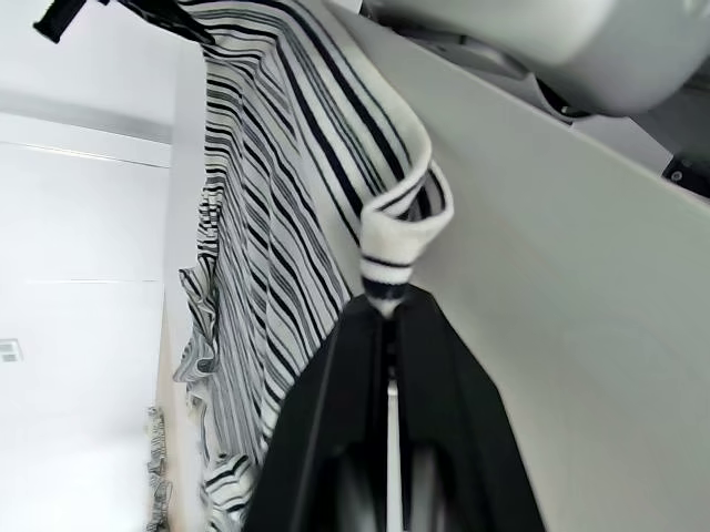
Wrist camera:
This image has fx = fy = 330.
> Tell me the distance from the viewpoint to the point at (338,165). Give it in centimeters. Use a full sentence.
The camera sees the point at (338,165) at a depth of 12 cm.
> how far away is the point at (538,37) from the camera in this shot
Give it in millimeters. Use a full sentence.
The depth of the point at (538,37) is 93 mm.
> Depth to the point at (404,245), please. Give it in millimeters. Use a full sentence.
In camera coordinates, the point at (404,245) has a depth of 74 mm.
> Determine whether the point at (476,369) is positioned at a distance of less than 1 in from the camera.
No.
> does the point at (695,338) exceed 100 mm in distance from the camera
No.
